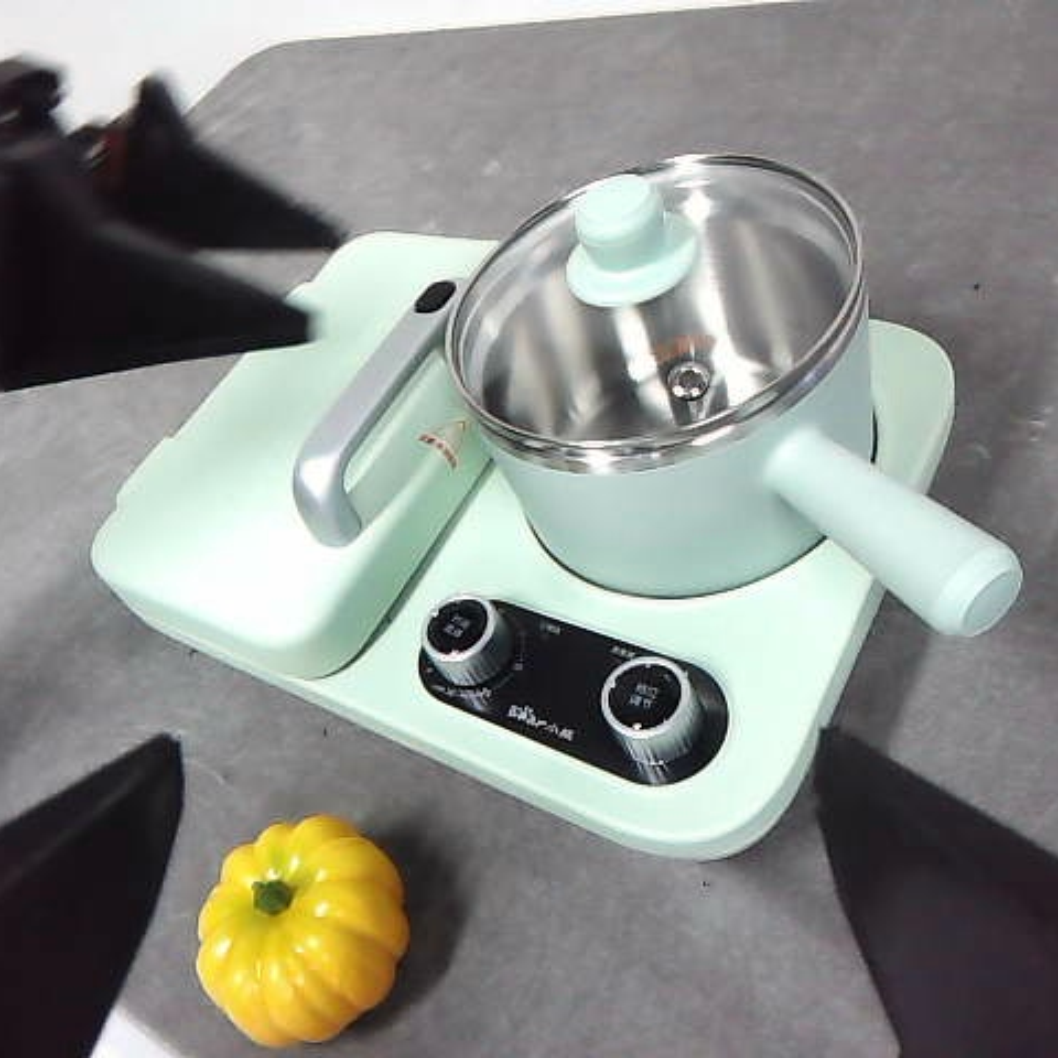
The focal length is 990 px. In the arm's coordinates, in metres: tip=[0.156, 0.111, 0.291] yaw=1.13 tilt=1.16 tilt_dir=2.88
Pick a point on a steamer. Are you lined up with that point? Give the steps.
Steamer: at (699, 519)
Going straight down, the gripper lands: below the picture
Gap right in the picture ≈ 0.013 m
Gap up in the picture ≈ 0.182 m
Picture right, in the arm's axes = (cos(yaw), sin(yaw)) = (cos(1.13), sin(1.13)) = (0.427, 0.904)
Picture up, in the arm's axes = (-sin(yaw), cos(yaw)) = (-0.904, 0.427)
Move = gap right × picture right + gap up × picture up = 0.013 × (0.427, 0.904) + 0.182 × (-0.904, 0.427) = (-0.159, 0.089) m
New position = tip + move = (0.156, 0.111) + (-0.159, 0.089) = (-0.003, 0.200) m
Length of the move = √((-0.159)² + 0.089²) = 0.182 m
Lined up (within 0.02 m)? 0.182 ≥ 0.02, so no
